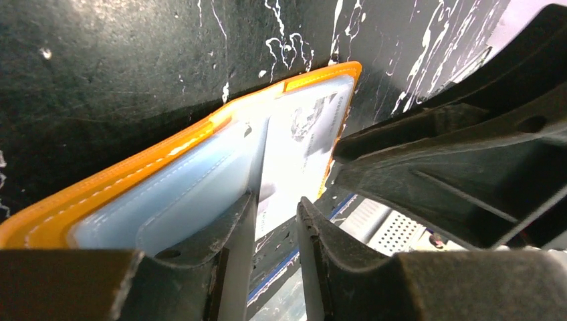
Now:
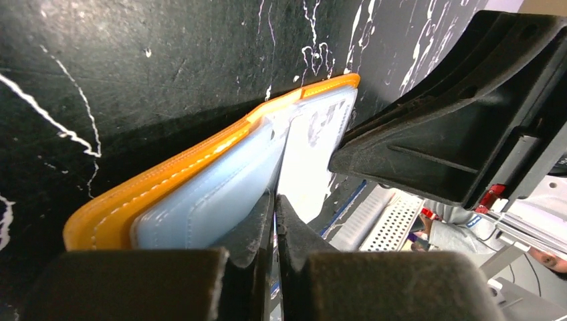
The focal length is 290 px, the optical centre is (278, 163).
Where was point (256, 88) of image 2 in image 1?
[208, 86]
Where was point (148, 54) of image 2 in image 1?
[46, 55]
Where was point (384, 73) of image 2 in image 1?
[385, 63]
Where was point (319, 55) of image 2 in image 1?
[292, 47]
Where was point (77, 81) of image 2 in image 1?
out of view
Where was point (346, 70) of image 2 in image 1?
[331, 62]
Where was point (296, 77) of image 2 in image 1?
[262, 72]
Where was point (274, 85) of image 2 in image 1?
[232, 81]
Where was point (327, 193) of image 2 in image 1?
[323, 188]
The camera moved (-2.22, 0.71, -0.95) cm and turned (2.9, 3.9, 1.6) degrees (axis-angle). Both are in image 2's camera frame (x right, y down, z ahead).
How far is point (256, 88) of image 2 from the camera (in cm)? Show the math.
Match in image 1: (208, 86)
Lens distortion: small
With the camera's turn undone = (208, 86) rotated by (-2.9, -3.9, -1.6) degrees = (186, 102)
Disparity in x = 186 - 256 = -70 px
Pixels from centre = 186 - 278 = -92 px
Depth = (focal length * move right - pixels from centre * move ahead) / disparity = (290 * (-2.22) - (-92) * (-0.95)) / (-70) = (-643.8 - 87.4) / (-70) = -731.2 / (-70) = 10.4 cm
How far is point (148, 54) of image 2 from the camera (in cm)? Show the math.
Match in image 1: (46, 55)
Lens distortion: small
With the camera's turn undone = (46, 55) rotated by (-2.9, -3.9, -1.6) degrees = (13, 73)
Disparity in x = 13 - 148 = -135 px
Pixels from centre = 13 - 278 = -265 px
Depth = (focal length * move right - pixels from centre * move ahead) / disparity = (290 * (-2.22) - (-265) * (-0.95)) / (-135) = (-643.8 - 251.75) / (-135) = -895.55 / (-135) = 6.6 cm
